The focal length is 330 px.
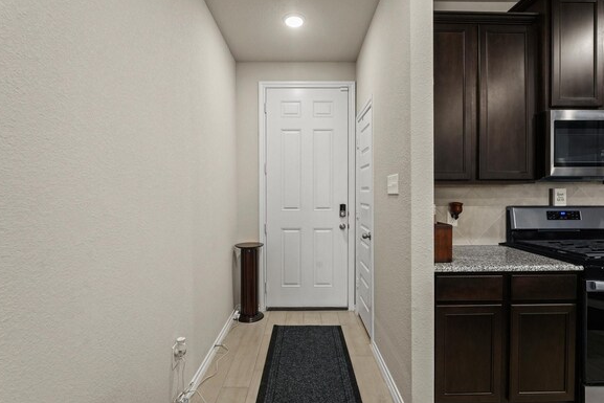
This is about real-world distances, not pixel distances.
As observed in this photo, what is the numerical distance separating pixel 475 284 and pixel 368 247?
3.85ft

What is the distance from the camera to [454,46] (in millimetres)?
2151

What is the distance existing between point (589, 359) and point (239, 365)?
220 centimetres

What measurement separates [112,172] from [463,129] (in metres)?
2.04

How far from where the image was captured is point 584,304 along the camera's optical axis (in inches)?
69.6

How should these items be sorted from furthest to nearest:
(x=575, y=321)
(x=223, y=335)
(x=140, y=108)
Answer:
1. (x=223, y=335)
2. (x=575, y=321)
3. (x=140, y=108)

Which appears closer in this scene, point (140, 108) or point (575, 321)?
point (140, 108)

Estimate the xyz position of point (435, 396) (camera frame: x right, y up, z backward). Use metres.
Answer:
(0.74, -1.08, -1.81)

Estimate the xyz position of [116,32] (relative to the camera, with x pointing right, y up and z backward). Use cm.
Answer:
(-73, 66, -130)

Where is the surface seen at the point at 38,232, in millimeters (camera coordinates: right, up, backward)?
(-718, -85, -902)

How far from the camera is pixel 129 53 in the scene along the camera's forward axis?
1395 millimetres

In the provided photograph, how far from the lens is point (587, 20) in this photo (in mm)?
2098

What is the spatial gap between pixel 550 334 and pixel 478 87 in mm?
1550

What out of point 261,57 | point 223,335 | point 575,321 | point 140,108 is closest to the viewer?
point 140,108

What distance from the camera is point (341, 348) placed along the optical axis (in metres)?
2.74

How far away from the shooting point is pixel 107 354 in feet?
3.95

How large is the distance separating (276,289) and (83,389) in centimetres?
264

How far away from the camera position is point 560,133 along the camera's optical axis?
6.93 ft

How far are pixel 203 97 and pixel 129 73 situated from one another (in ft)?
3.45

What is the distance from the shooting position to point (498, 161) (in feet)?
7.19

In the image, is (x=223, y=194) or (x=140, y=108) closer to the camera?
(x=140, y=108)

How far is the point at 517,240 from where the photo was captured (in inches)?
94.8

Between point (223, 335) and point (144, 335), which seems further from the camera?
point (223, 335)
